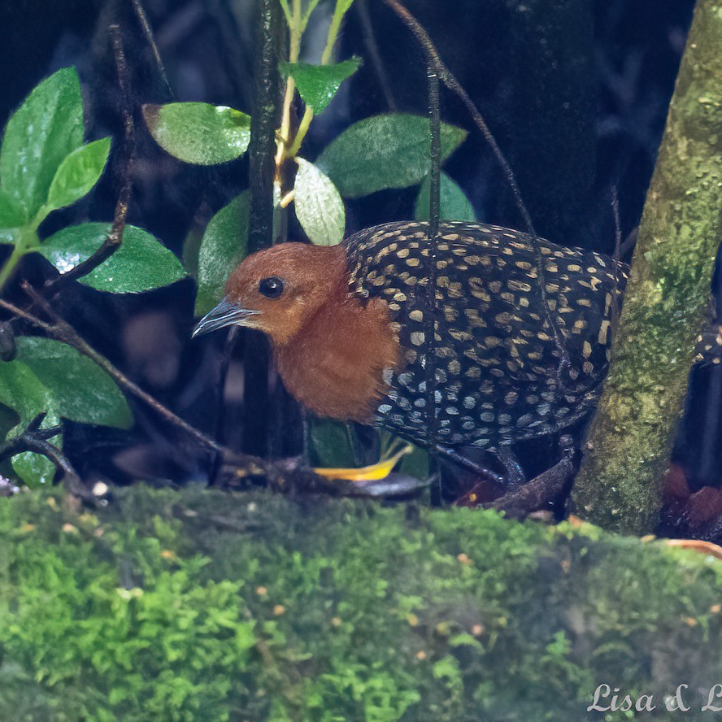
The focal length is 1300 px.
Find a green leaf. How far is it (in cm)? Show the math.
Pixel: (40, 140)
Endpoints: (15, 204), (69, 67)
Apparent size = √((69 − 15)² + (204 − 67)²) = 147 px
Real size ≈ 6.5 cm
Depth = focal length × real size ÷ apparent size = 1300 × 6.5 ÷ 147 = 57.5 cm
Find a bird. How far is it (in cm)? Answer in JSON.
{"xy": [443, 331], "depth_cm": 57.0}
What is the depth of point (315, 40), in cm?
60.2
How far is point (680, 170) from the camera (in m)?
0.501
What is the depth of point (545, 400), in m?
0.574
